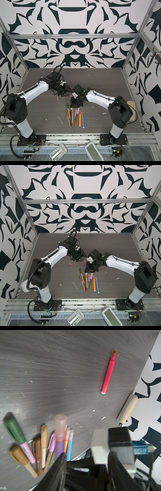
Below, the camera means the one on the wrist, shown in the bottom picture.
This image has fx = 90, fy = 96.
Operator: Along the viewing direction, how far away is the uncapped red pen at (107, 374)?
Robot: About 27.9 centimetres.
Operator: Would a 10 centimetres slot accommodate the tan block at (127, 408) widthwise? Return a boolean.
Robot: true
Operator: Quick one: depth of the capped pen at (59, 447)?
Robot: That's 25.3 centimetres.
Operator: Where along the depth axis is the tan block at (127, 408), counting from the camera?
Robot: Maybe 53.2 centimetres.
